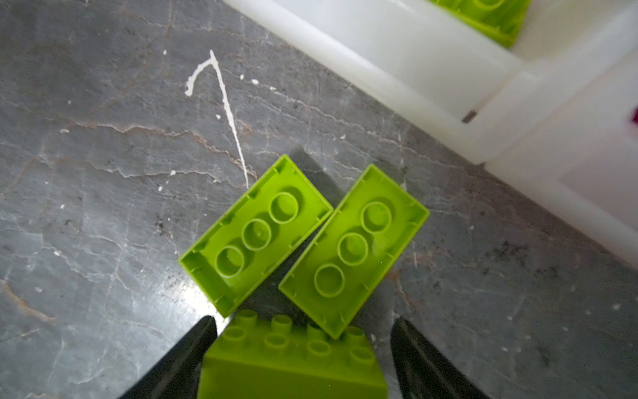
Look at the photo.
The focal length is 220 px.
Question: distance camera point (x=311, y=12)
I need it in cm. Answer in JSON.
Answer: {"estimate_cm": 7.9}

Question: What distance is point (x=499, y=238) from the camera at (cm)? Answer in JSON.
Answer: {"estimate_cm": 10.5}

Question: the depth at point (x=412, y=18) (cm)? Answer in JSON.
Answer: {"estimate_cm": 6.9}

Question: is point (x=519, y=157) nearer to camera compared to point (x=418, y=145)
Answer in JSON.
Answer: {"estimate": true}

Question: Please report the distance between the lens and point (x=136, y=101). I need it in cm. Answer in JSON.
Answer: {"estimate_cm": 11.6}

